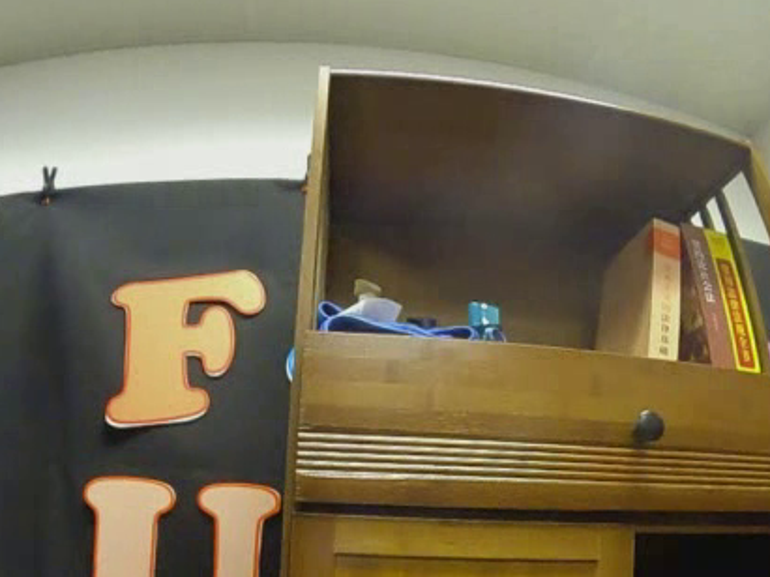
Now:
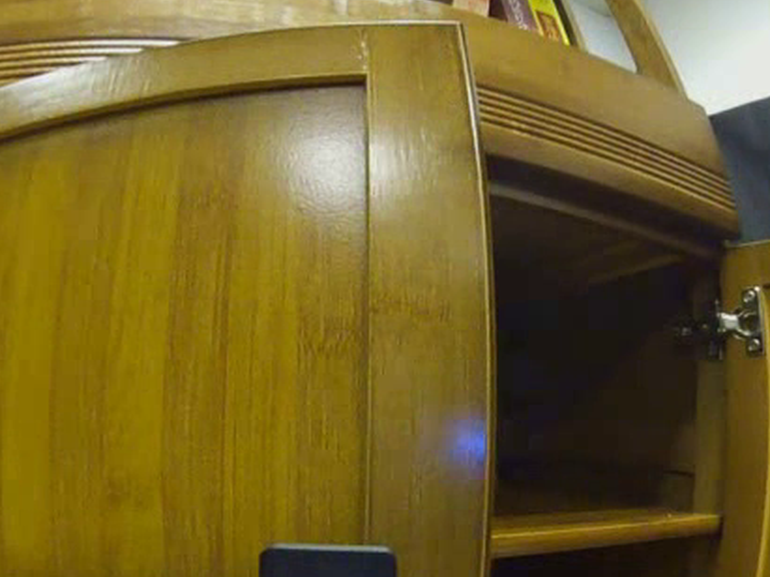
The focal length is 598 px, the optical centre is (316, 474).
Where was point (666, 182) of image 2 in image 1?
out of view
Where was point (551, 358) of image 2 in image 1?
out of view
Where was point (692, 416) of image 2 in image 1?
out of view
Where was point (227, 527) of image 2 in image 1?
out of view
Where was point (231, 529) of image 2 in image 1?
out of view
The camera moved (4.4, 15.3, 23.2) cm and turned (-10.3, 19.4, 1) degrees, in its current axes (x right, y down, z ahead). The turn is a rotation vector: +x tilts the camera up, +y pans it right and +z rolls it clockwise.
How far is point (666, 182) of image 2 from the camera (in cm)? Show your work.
In image 1: out of view, so can't triangulate
Depth by eye ≈ 32.8 cm
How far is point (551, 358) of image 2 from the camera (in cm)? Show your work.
In image 1: out of view, so can't triangulate
Depth by eye ≈ 59.0 cm
